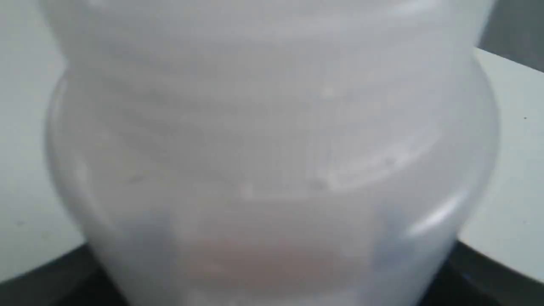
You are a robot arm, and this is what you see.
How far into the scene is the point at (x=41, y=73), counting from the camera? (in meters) About 0.310 m
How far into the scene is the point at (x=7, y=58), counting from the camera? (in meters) About 0.321 m
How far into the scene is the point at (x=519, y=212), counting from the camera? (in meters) About 0.235 m
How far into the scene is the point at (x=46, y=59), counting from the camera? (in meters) About 0.320 m
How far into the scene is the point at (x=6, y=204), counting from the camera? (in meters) About 0.239 m
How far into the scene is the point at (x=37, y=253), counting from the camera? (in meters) About 0.220 m
